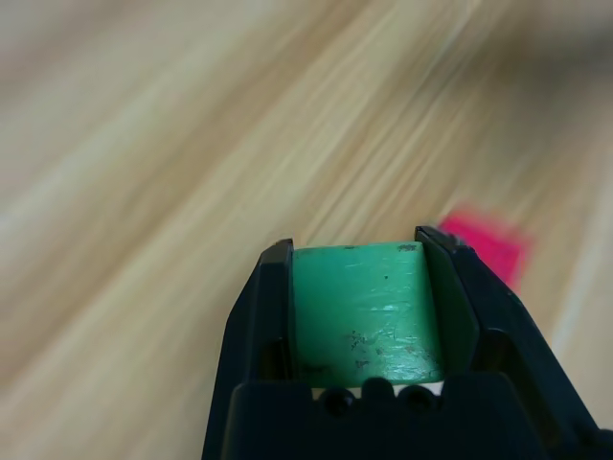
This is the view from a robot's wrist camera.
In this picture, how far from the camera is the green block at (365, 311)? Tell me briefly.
The camera is 4.3 in from the green block at (365, 311).
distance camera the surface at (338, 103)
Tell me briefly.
10.2 in.
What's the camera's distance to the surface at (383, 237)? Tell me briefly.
Estimated at 8.6 in.
